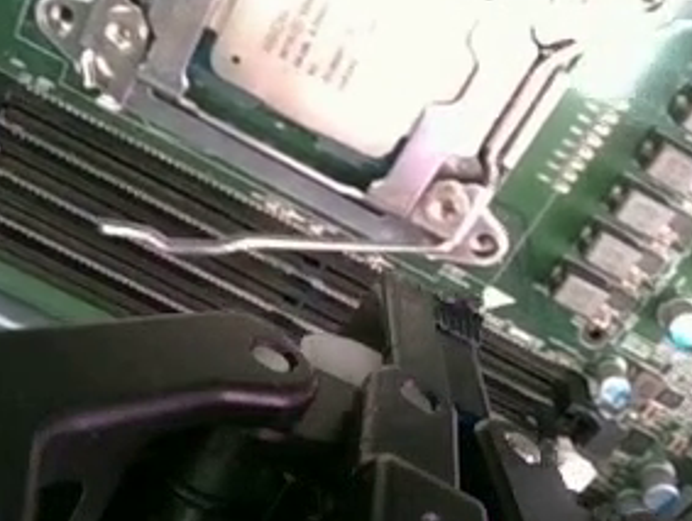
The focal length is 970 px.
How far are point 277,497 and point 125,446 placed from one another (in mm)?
23

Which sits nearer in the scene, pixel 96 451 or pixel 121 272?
pixel 96 451

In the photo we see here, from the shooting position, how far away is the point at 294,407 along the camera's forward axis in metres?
0.107

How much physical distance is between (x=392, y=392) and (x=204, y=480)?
27 millimetres

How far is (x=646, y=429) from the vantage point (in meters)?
0.220

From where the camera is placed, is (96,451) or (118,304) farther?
(118,304)

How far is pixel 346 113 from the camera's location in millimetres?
186

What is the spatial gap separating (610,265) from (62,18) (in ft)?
0.385

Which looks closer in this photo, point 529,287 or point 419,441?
point 419,441

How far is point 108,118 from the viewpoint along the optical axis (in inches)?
7.77

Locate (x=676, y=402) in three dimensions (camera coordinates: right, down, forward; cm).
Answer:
(7.4, 3.2, 21.5)

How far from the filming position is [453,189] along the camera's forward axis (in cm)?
19.3

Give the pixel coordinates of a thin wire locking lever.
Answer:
(209, 243)

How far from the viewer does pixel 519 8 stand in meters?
0.177

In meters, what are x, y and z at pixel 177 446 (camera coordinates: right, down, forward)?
(-0.018, 0.020, 0.102)

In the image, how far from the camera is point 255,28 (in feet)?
0.593

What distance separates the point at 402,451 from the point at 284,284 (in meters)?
0.105

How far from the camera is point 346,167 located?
195 mm
